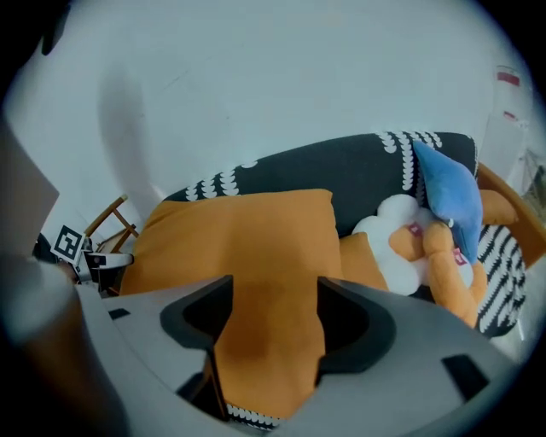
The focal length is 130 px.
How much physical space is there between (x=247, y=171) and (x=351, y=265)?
0.329 m

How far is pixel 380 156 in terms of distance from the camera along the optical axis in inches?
10.67

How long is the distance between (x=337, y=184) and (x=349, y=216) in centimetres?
11.0

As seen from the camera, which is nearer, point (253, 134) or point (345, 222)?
point (253, 134)

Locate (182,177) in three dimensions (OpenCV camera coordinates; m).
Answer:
(-0.293, -0.126, 0.361)

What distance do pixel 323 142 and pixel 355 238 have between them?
10.74 inches

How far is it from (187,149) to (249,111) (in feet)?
0.672

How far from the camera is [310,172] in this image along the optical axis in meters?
0.307

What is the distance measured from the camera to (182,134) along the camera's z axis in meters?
0.276

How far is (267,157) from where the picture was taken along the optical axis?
325 millimetres

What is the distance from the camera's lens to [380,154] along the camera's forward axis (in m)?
0.270

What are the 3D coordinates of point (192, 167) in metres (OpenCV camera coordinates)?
(-0.247, -0.150, 0.343)

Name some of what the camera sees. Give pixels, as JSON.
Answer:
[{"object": "pillow", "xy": [247, 239]}]

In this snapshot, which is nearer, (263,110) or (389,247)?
(263,110)

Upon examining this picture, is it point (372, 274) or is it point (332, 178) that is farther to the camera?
point (332, 178)

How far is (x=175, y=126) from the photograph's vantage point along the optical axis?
258 millimetres

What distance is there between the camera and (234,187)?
1.076ft

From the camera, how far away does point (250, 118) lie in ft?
0.881
